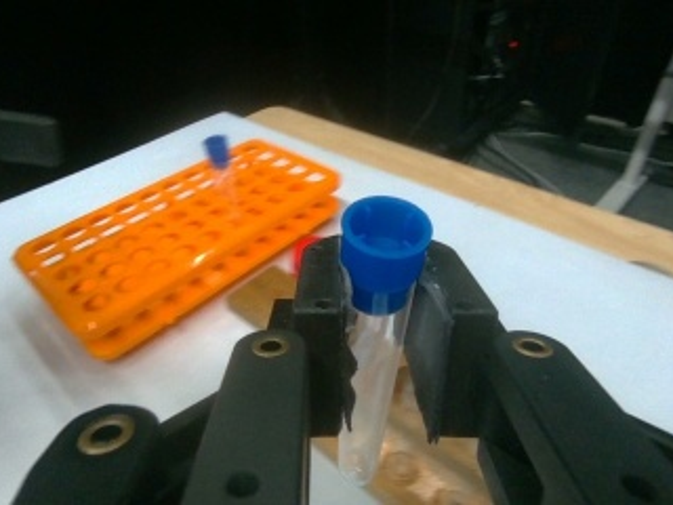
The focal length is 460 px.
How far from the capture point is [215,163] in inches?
12.20

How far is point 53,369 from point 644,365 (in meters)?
0.392

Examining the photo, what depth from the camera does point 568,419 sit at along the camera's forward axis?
5.4 centimetres

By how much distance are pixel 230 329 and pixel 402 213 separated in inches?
10.91

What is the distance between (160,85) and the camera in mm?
1247

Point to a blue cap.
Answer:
(379, 247)

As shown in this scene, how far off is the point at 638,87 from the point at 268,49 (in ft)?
4.868

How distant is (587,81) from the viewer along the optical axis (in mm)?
1476

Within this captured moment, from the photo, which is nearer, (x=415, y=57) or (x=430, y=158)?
(x=430, y=158)

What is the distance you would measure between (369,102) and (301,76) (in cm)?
25.6

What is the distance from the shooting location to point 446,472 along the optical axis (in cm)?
22.9

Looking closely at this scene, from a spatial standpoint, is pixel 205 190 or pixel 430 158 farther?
pixel 430 158

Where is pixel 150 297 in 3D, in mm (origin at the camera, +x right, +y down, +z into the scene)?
(-122, 30, 297)

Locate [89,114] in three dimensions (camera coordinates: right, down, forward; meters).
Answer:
(-0.601, -0.335, 1.093)

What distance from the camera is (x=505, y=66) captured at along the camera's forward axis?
73.31 inches

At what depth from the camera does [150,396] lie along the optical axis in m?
0.289

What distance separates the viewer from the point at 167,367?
1.005ft
